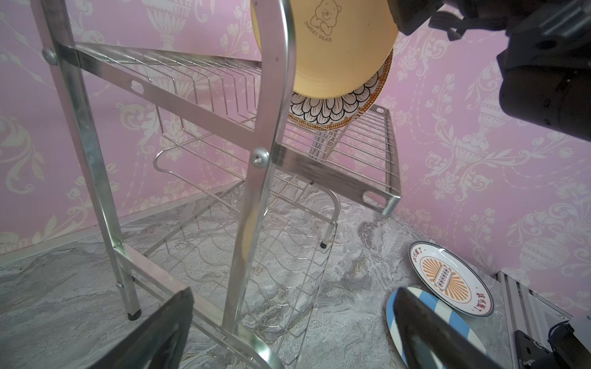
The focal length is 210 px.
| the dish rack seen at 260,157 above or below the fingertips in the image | Above |
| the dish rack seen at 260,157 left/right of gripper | Left |
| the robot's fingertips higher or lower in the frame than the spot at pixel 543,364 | Higher |
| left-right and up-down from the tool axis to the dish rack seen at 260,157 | Left 1.6 centimetres / up 5.1 centimetres |
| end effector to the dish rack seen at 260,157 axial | 3.6 centimetres |
